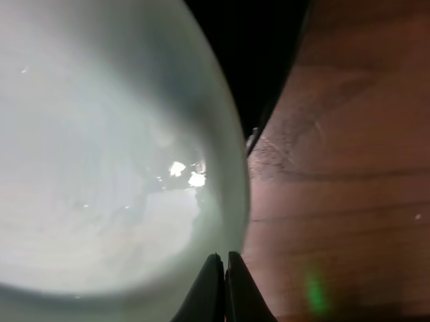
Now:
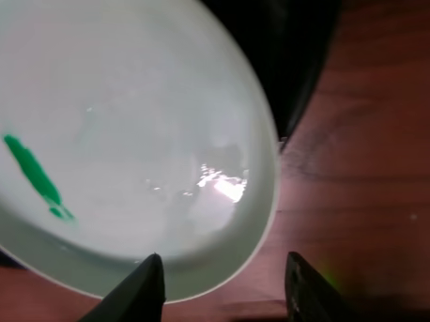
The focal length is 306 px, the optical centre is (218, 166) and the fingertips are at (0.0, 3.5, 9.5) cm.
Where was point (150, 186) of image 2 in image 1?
[76, 204]
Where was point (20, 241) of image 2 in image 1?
out of view
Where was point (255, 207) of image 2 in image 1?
[219, 218]
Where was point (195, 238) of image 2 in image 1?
[145, 264]
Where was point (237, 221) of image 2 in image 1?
[198, 237]
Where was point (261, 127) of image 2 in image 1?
[216, 109]
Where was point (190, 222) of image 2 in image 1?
[136, 244]
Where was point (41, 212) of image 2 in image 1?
out of view
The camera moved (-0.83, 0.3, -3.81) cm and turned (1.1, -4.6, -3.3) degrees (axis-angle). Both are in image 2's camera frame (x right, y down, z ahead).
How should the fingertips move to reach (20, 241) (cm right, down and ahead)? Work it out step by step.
Same point in image 1: out of view, so can't triangulate
Depth by eye ≈ 17.9 cm
Right of the camera ≈ -11.8 cm
Down from the camera ≈ 4.4 cm
From the fingertips = (right, down, depth) − fingertips = (-11.8, 4.4, 17.9) − (0.0, 3.5, 9.5) = (-11.8, 0.9, 8.4) cm
Would the fingertips close on that exact spot? no
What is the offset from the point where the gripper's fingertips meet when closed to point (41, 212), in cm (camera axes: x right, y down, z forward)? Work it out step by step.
Same point in image 1: out of view, so can't triangulate
Depth by eye ≈ 18.0 cm
Right of the camera = (x − centre x) × depth ÷ focal length = (41 − 218) × 18.0 ÷ 306 = -10.4 cm
Down from the camera = (y − centre y) × depth ÷ focal length = (212 − 166) × 18.0 ÷ 306 = 2.7 cm
From the fingertips = (right, down, depth) − fingertips = (-10.4, 2.7, 18.0) − (0.0, 3.5, 9.5) = (-10.4, -0.8, 8.5) cm
Would the fingertips close on that exact spot? no
